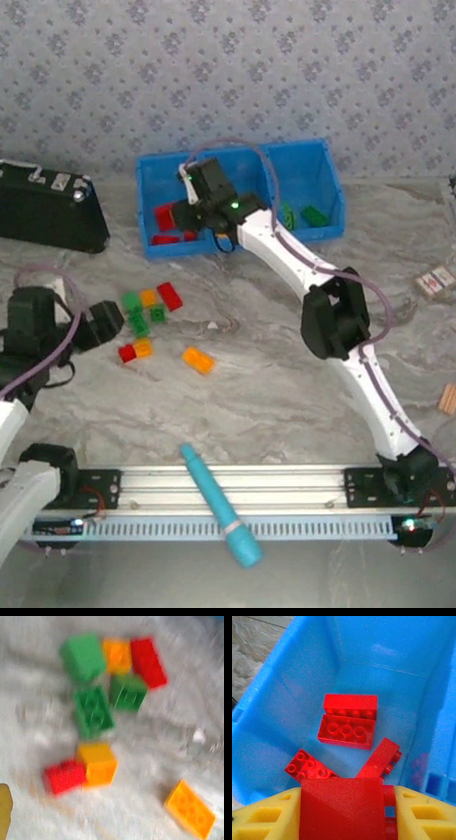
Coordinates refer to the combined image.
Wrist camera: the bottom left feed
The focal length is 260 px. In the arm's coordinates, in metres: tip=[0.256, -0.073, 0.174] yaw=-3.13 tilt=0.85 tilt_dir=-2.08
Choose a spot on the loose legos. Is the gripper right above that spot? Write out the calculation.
Loose legos: pixel (103, 711)
Where the gripper would land: (30, 780)
Gap right in the image ≈ 0.063 m
Gap up in the image ≈ 0.065 m
Image right, in the arm's axes = (cos(yaw), sin(yaw)) = (cos(-3.13), sin(-3.13)) = (-1.000, -0.012)
Image up, in the arm's axes = (-sin(yaw), cos(yaw)) = (0.012, -1.000)
Move = gap right × image right + gap up × image up = 0.063 × (-1.000, -0.012) + 0.065 × (0.012, -1.000) = (-0.062, -0.066) m
New position = tip + move = (0.256, -0.073) + (-0.062, -0.066) = (0.194, -0.139) m
Length of the move = √((-0.062)² + (-0.066)²) = 0.091 m
Lined up (within 0.02 m)? 0.091 ≥ 0.02, so no
